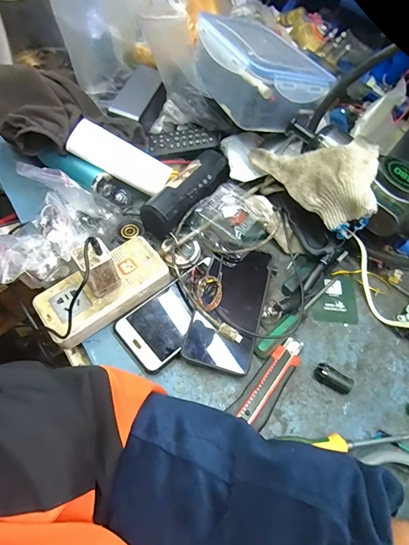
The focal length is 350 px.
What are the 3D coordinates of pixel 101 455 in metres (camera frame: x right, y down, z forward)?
(-0.074, 0.132, 0.249)

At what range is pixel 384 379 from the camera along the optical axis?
0.39m

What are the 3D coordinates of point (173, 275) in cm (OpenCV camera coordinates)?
(-3.9, 0.4, 43.4)

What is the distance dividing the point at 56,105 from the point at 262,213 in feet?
1.02

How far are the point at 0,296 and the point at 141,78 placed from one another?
0.41 metres

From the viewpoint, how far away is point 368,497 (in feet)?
0.70

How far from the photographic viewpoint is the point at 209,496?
9.11 inches

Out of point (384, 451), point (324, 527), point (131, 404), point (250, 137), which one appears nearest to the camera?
point (324, 527)

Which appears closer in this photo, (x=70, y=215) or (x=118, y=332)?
(x=118, y=332)

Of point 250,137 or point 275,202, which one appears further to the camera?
point 250,137

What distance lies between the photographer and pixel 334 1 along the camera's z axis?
0.62 meters

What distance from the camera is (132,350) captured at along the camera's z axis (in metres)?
0.39

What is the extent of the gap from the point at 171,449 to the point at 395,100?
0.56 m

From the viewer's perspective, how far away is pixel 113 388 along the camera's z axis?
0.29 metres

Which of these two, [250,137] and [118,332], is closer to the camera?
[118,332]

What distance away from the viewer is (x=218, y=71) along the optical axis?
49.2 centimetres

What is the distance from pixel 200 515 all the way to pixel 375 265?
1.230 feet

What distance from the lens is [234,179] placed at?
0.48 metres

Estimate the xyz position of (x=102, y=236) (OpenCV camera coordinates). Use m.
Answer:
(-0.134, -0.047, 0.455)

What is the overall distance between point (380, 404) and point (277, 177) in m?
0.28

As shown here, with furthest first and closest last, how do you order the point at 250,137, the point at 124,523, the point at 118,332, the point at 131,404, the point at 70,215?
the point at 250,137 → the point at 70,215 → the point at 118,332 → the point at 131,404 → the point at 124,523

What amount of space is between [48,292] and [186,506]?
0.896 feet

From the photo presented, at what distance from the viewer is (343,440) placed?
33.8cm
